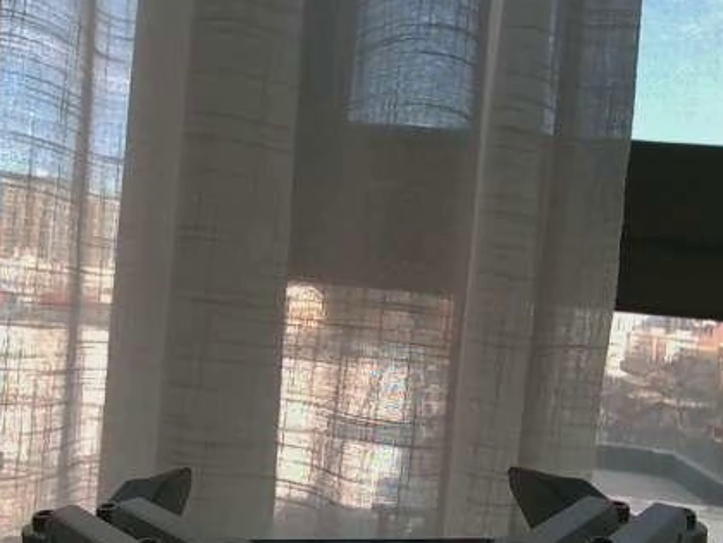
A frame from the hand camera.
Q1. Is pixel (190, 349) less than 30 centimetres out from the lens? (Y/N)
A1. N.

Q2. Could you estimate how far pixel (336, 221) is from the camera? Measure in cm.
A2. Approximately 46.8 centimetres.

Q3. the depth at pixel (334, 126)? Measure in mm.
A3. I'd estimate 470 millimetres.

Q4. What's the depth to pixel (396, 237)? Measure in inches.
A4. Roughly 18.4 inches.

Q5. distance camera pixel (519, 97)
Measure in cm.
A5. Depth: 45.4 centimetres.

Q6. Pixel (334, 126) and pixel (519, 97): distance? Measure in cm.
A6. 12.1 centimetres or so.

